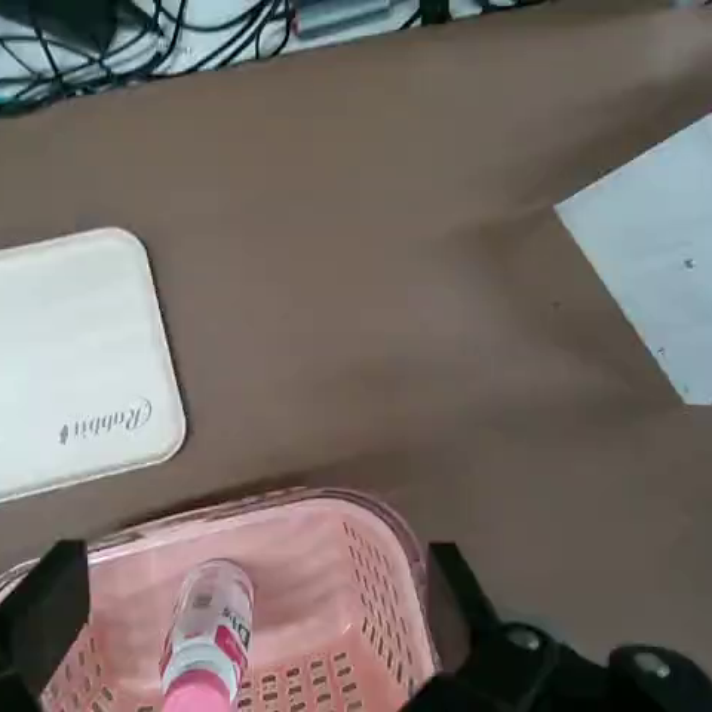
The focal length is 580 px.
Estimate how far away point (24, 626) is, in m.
0.109
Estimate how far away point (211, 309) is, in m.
0.540
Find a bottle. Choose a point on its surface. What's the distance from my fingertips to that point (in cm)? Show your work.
Where the fingertips would meet: at (261, 550), depth: about 15.6 cm
Bottle: at (203, 650), depth: about 36.3 cm
Forward = object depth - fingertip depth = 36.3 - 15.6 = 20.7 cm
Right of the fingertips: about -4.8 cm
Down from the fingertips: about 13.1 cm
Total distance = sqrt(forward^2 + right^2 + down^2) = sqrt(20.7^2 + (-4.8)^2 + 13.1^2) = 25.0 cm
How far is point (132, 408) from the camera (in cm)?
52.9
